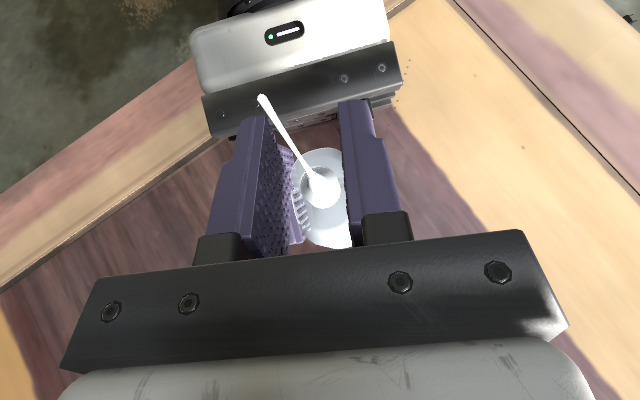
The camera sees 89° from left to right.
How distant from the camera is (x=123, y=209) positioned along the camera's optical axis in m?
0.250

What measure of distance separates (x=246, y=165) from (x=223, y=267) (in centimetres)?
3.9

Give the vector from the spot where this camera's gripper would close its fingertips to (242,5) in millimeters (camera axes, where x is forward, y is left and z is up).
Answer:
(22, 33, 70)

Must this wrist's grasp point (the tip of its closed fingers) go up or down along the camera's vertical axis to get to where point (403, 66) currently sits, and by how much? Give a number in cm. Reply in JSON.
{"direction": "up", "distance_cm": 7.6}

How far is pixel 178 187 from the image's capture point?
0.247 meters

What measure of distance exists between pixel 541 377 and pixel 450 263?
2.2 cm

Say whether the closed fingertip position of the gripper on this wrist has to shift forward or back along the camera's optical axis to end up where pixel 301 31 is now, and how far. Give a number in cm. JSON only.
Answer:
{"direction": "forward", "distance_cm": 2.0}

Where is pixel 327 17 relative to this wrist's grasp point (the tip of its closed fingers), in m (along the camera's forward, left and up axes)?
(0.019, -0.007, 0.062)

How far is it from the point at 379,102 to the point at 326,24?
5.7cm

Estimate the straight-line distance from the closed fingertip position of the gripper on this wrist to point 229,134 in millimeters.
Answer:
55

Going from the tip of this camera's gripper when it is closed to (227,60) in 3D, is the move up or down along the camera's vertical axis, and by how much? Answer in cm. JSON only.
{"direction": "up", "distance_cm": 4.5}

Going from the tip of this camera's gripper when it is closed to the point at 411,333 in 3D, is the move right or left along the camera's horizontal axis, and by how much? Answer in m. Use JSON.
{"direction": "right", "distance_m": 0.019}

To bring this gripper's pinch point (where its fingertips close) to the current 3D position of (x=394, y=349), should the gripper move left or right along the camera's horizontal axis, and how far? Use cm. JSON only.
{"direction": "right", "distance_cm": 1.6}

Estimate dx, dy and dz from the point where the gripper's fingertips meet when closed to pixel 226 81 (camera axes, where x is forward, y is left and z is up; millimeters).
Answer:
(26, 41, 35)

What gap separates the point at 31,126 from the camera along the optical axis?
1.199m

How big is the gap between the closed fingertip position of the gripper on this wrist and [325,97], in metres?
0.035

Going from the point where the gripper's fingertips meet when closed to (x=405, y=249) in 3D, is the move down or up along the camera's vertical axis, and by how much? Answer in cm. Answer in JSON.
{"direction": "down", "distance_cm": 3.1}

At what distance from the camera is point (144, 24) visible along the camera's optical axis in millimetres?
1201

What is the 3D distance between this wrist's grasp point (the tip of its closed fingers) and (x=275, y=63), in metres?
0.051

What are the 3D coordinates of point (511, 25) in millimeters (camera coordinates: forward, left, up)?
(230, -136, 124)
